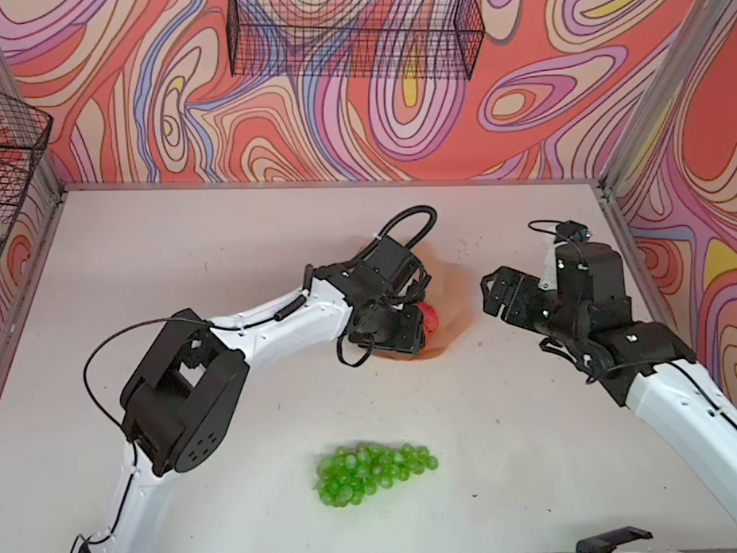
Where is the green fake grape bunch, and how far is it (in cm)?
(351, 473), 80.9 cm
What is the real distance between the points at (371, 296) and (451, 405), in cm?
34.1
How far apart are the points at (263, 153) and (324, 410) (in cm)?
55.4
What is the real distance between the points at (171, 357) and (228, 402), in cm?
6.8
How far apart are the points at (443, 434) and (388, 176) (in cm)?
58.2
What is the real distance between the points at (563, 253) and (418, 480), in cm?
41.2
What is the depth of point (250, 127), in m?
1.172
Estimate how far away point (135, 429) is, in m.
0.555
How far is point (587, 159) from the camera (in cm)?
125.5
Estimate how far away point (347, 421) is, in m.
0.909
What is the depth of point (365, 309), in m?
0.686
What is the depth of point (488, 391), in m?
0.944
